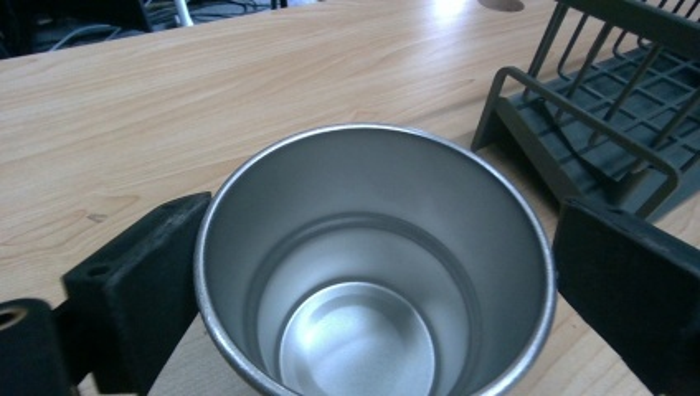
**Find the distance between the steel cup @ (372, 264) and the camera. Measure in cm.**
~13.0cm

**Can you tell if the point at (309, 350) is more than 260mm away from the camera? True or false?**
false

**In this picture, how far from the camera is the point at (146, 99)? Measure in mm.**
~253mm

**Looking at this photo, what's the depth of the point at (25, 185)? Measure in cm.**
~19.6cm

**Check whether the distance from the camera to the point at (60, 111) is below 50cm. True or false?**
true

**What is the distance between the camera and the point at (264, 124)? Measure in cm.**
~23.7cm

